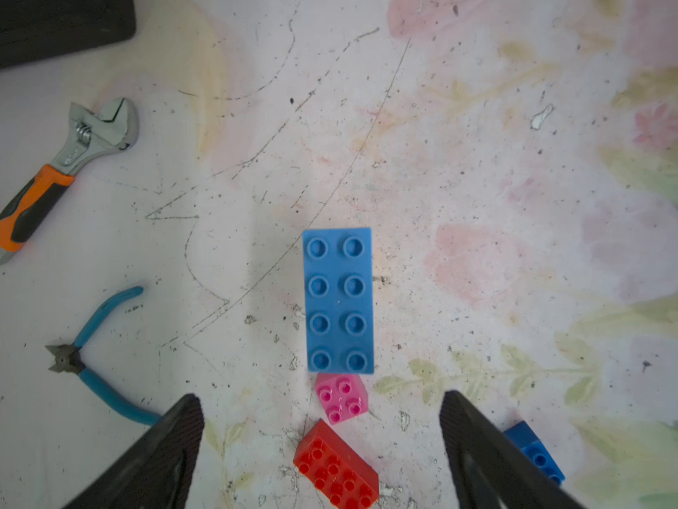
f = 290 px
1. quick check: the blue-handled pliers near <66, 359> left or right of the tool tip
Should be left.
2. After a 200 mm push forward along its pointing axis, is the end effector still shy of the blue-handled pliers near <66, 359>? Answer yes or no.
no
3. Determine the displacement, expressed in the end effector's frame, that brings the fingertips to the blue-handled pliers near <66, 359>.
It's 234 mm to the left, 116 mm down and 128 mm forward.
